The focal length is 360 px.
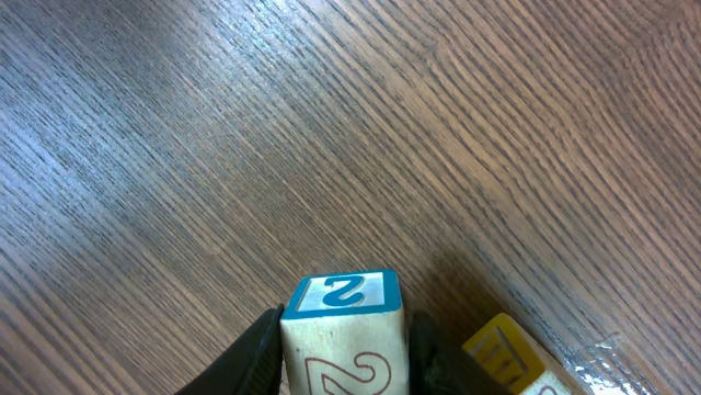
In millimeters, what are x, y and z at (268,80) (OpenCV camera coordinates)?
(-23, -34, 105)

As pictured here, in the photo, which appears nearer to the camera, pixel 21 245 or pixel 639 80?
pixel 639 80

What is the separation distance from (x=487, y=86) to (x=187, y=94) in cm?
8.9

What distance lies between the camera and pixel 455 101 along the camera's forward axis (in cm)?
10.2

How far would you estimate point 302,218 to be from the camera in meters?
0.110

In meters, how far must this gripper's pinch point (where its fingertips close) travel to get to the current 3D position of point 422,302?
0.029

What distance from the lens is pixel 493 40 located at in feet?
0.325

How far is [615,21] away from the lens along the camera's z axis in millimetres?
96

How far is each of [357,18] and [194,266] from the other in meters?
0.091

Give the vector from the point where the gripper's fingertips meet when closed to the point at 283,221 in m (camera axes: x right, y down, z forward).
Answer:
(-0.020, -0.027, 0.016)

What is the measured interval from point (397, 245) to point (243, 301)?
5.3cm

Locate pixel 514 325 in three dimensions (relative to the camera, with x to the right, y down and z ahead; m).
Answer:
(0.047, 0.036, 0.100)

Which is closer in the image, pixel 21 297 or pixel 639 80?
pixel 639 80

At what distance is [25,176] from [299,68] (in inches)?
3.80

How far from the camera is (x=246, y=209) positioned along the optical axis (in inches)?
4.37

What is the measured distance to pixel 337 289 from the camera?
98 mm

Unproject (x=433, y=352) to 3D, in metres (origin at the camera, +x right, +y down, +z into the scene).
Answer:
(0.017, 0.032, 0.072)

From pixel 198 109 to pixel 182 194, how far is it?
2.7 centimetres

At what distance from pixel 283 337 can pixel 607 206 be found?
99 mm

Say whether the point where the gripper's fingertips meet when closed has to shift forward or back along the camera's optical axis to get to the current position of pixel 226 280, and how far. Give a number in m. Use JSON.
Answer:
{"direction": "forward", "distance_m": 0.020}

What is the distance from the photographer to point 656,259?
105mm

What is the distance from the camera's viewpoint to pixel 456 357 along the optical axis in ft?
0.220

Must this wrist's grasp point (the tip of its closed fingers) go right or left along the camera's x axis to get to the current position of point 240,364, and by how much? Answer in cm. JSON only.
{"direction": "left", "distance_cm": 1.9}

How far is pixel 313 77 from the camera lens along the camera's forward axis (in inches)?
4.09
